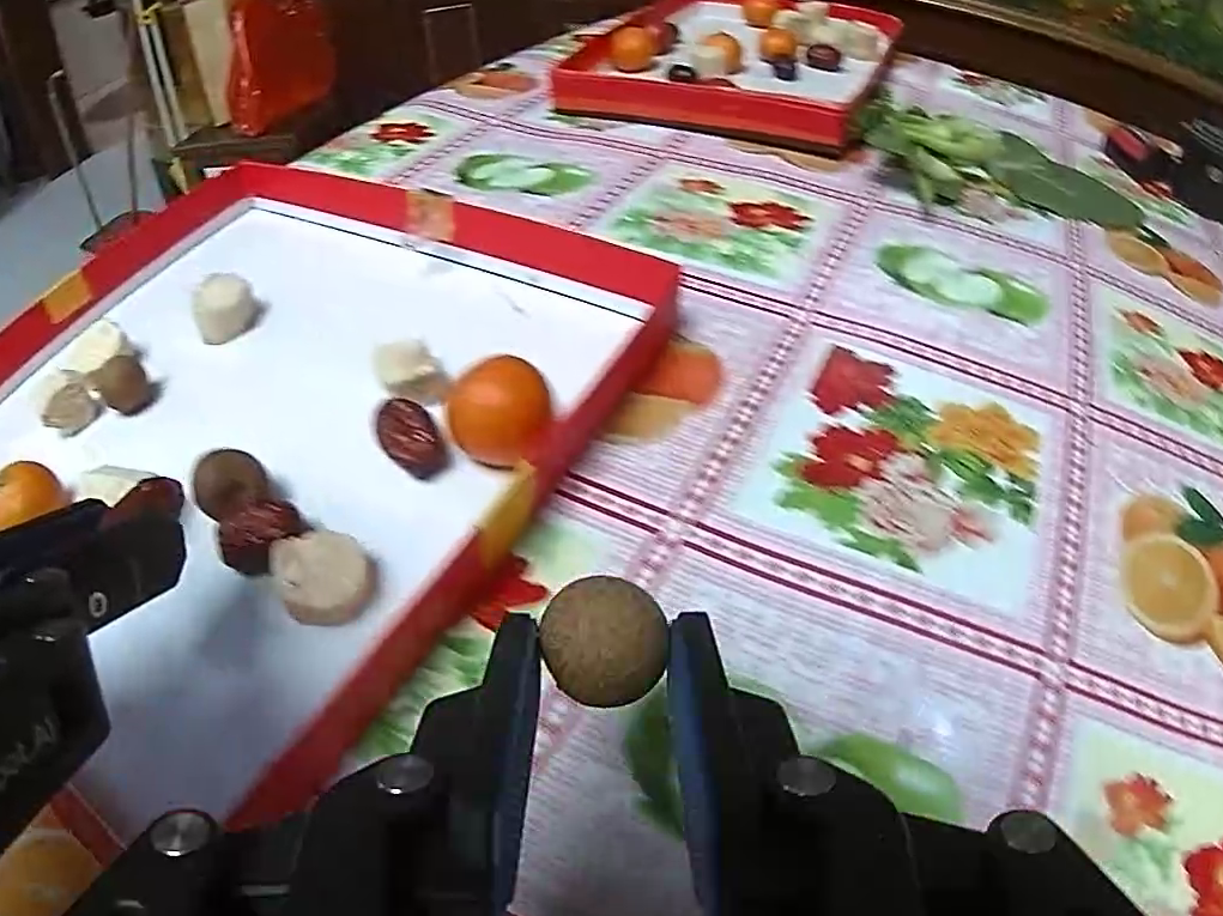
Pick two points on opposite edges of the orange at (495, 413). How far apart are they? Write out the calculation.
Actual size ≈ 3.2 cm
Edge pixels: (461, 448), (537, 371)
Size in pixels = √((537 - 461)² + (448 - 371)²) = 108 px
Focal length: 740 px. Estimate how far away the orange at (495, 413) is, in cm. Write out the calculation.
Distance from the camera = focal length × actual size / size in pixels = 740 × 3.2 / 108 = 21.9 cm
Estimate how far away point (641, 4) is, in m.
1.198
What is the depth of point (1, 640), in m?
0.077
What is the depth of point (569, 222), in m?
0.348
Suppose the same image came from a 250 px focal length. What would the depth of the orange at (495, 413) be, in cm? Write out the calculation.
Distance from the camera = focal length × actual size / size in pixels = 250 × 3.2 / 108 = 7.4 cm
